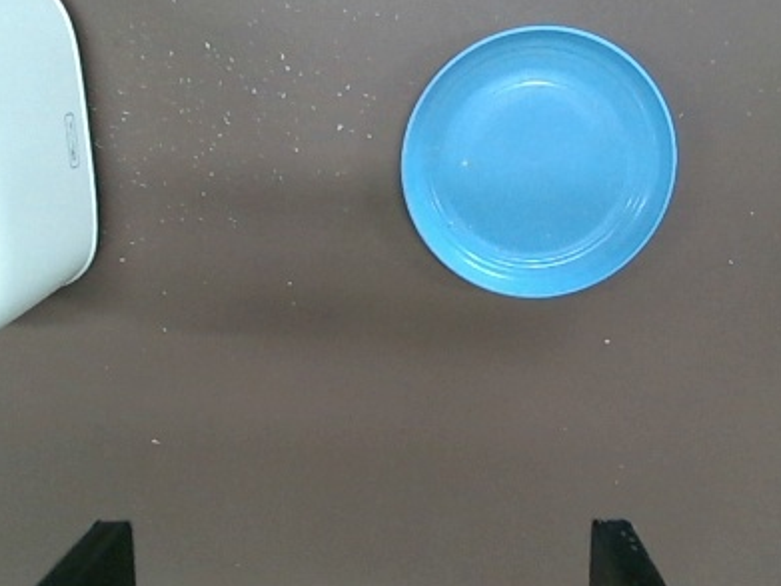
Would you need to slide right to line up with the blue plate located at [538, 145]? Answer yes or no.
Yes.

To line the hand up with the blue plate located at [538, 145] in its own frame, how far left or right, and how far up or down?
You'd move 10.1 cm right and 9.9 cm up.

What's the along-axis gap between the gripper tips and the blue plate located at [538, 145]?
The blue plate located at [538, 145]: 41.6 cm.

